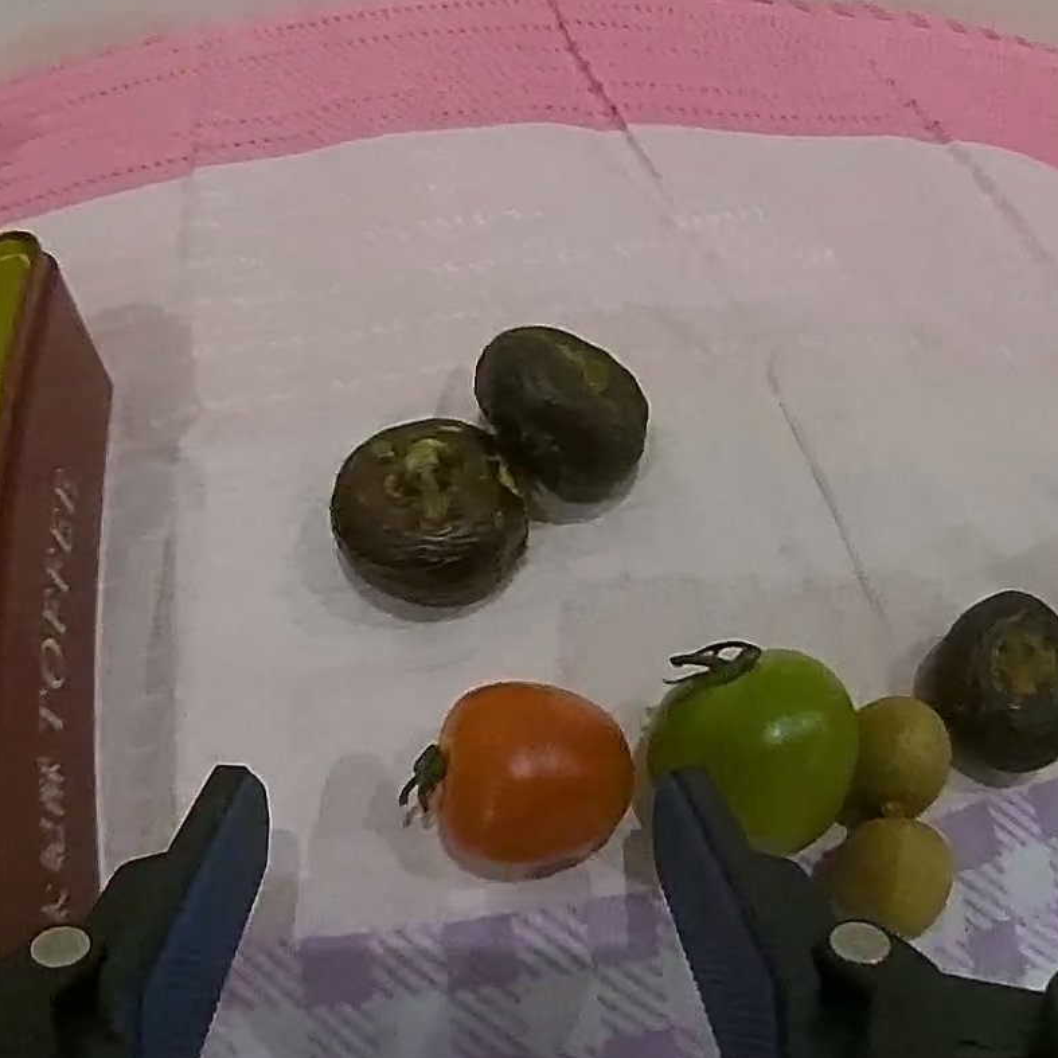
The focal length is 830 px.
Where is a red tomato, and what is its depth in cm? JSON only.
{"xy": [534, 780], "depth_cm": 12.7}
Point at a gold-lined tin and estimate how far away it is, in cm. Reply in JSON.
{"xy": [27, 598], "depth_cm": 13.7}
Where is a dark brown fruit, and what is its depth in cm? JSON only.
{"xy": [1011, 682], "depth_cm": 13.6}
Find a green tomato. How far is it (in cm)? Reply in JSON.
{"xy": [760, 766], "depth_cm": 12.2}
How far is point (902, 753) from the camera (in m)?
0.13
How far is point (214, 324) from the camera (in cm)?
21.7
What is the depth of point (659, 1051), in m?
0.12
